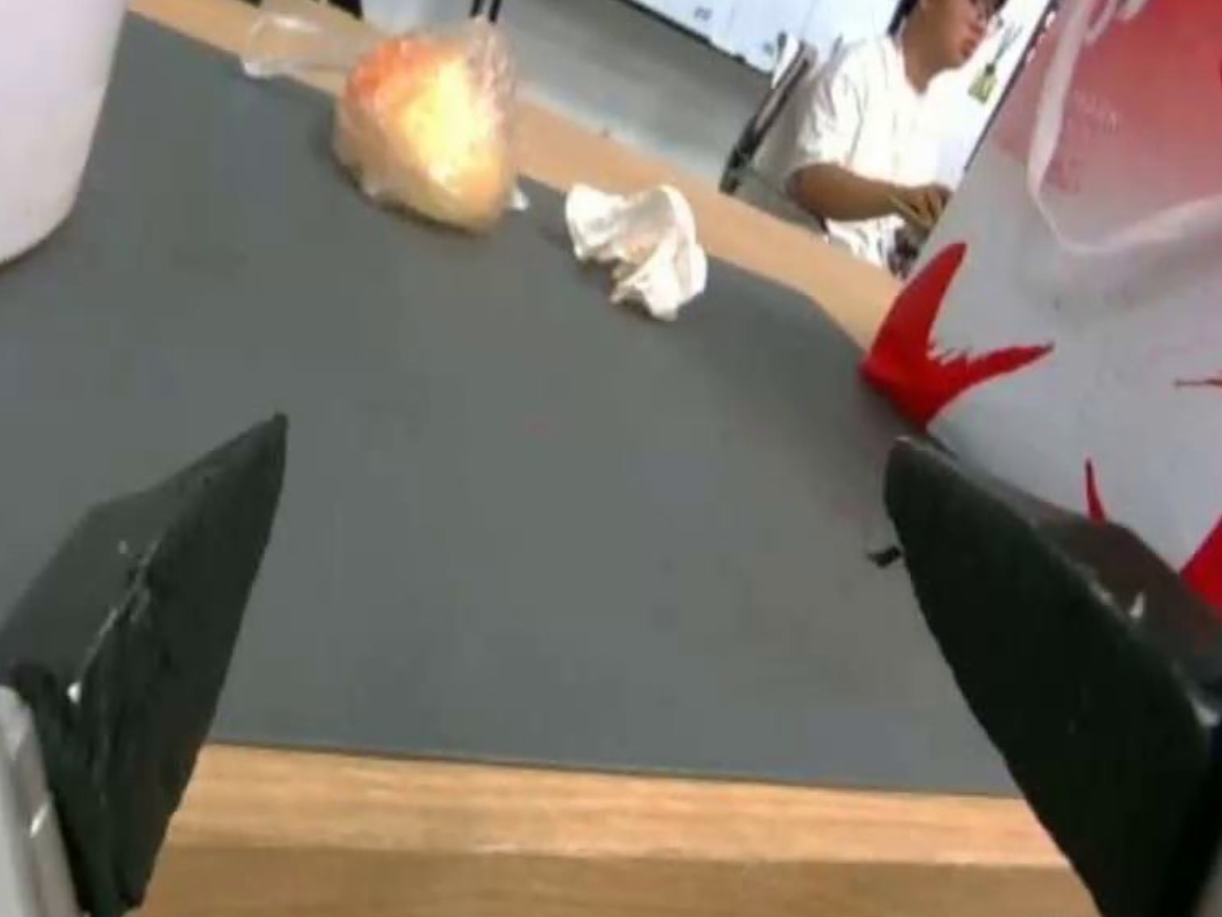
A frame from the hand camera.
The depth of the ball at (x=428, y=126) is 37 cm.
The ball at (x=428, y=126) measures 9 cm across.
